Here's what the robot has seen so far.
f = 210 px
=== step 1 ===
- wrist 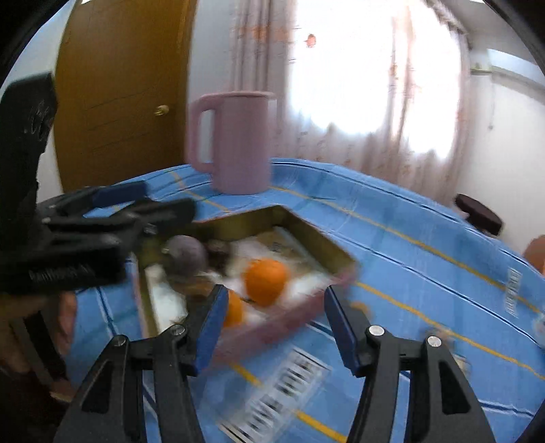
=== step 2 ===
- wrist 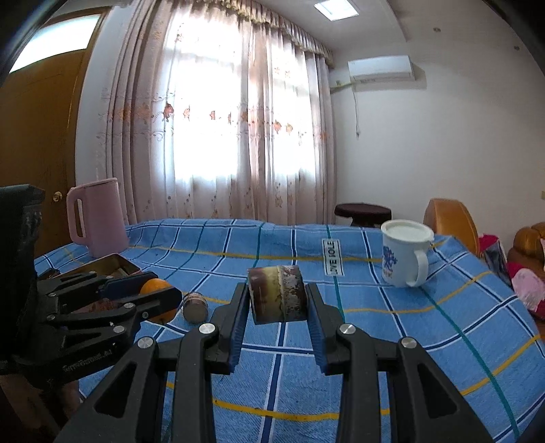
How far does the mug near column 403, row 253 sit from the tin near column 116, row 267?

The Euclidean distance from the tin near column 116, row 267 to the mug near column 403, row 253 measures 55.5 centimeters.

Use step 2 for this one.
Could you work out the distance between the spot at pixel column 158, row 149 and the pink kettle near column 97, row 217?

The segment joining the spot at pixel column 158, row 149 and the pink kettle near column 97, row 217 has a length of 78.9 centimeters.

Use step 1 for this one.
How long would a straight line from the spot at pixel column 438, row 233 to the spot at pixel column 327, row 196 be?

The segment joining the spot at pixel column 438, row 233 and the spot at pixel column 327, row 196 has a length of 23.3 centimeters.

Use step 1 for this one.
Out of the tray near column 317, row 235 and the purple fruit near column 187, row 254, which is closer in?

Of the tray near column 317, row 235 and the purple fruit near column 187, row 254, the one in front from the camera's view is the purple fruit.

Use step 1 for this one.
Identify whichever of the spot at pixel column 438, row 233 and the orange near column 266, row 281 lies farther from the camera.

Out of the spot at pixel column 438, row 233 and the orange near column 266, row 281, the one further from the camera is the spot at pixel column 438, row 233.

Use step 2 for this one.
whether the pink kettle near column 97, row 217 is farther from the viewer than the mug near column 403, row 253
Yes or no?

Yes.

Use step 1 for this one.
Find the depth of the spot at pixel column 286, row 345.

In camera coordinates, the spot at pixel column 286, row 345 has a depth of 16.3 centimeters.

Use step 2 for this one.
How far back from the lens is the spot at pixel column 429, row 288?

The spot at pixel column 429, row 288 sits 27.1 centimeters from the camera.

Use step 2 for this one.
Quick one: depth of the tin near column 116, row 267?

Measured from the camera, the tin near column 116, row 267 is 35.5 centimeters away.

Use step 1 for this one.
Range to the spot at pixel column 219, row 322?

Relative to the camera, the spot at pixel column 219, row 322 sits at a depth of 9.7 centimeters.

